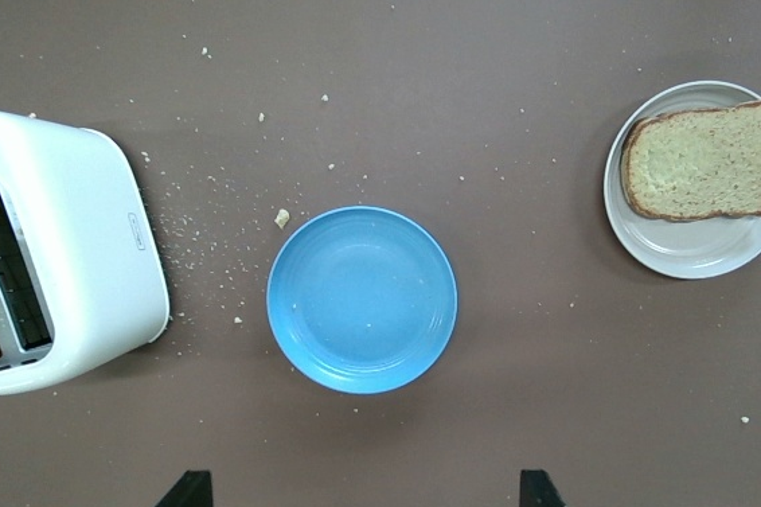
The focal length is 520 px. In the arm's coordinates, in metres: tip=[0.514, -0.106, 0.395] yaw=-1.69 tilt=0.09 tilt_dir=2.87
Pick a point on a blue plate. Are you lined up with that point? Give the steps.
Blue plate: at (362, 299)
Going straight down, the gripper lands at: (396, 278)
Error right in the picture ≈ -0.037 m
Error up in the picture ≈ -0.023 m
Picture right, in the arm's axes = (cos(yaw), sin(yaw)) = (cos(-1.69), sin(-1.69)) = (-0.119, -0.993)
Picture up, in the arm's axes = (-sin(yaw), cos(yaw)) = (0.993, -0.119)
Move = error right × picture right + error up × picture up = -0.037 × (-0.119, -0.993) + (-0.023) × (0.993, -0.119) = (-0.018, 0.039) m
Target = tip + move = (0.514, -0.106) + (-0.018, 0.039) = (0.496, -0.067) m
Length of the move = √((-0.018)² + 0.039²) = 0.043 m
Lined up (within 0.02 m)? 0.043 ≥ 0.02, so no
